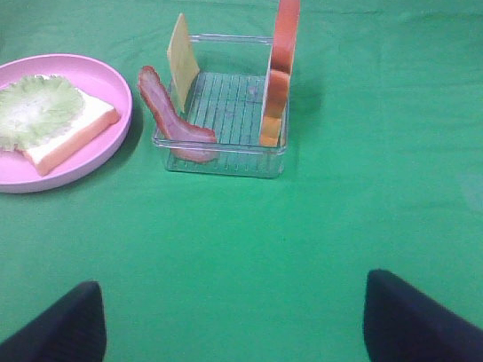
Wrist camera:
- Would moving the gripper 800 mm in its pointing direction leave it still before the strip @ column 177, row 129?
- no
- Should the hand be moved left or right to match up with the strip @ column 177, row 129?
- The strip @ column 177, row 129? left.
